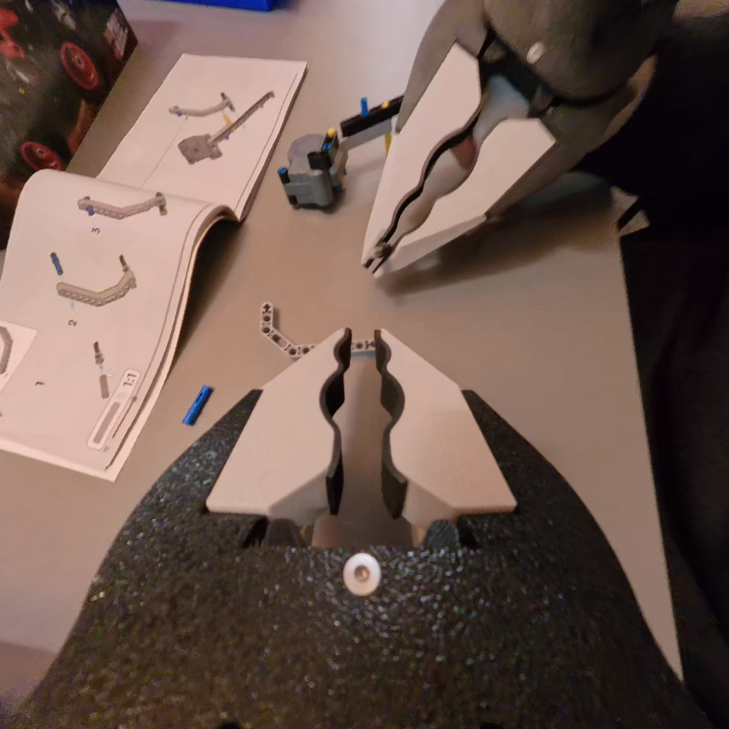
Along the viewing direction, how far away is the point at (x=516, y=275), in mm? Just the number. 207
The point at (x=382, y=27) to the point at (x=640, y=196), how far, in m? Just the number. 0.306
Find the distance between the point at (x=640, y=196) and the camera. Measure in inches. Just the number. 8.8
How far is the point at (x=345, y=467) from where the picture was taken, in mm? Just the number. 165
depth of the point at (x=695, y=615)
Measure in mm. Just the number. 147
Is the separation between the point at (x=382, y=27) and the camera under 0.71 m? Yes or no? yes
